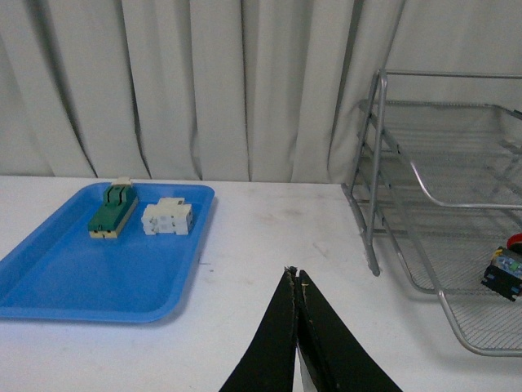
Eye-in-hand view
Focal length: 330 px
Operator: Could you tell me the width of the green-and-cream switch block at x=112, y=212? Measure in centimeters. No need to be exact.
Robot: 5
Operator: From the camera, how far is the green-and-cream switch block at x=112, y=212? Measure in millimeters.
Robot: 559
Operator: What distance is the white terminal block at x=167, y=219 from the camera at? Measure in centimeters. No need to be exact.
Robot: 54
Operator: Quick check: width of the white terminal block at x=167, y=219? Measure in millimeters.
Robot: 82
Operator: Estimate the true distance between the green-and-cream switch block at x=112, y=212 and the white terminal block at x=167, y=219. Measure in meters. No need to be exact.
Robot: 0.10
